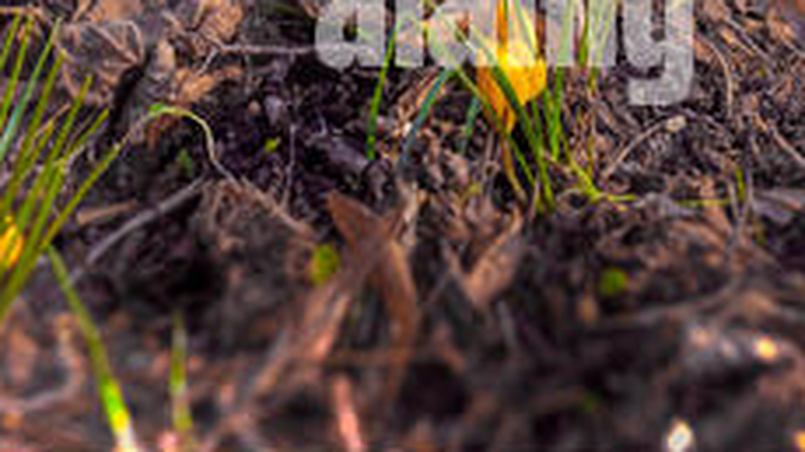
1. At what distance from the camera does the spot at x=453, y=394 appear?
38.9 cm
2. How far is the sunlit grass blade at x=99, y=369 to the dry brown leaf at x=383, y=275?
8.6 cm
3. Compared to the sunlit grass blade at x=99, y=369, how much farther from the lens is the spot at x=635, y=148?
8.4 cm
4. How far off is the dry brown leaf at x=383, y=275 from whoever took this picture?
41.3 cm
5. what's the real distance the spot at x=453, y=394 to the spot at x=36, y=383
12.1 cm
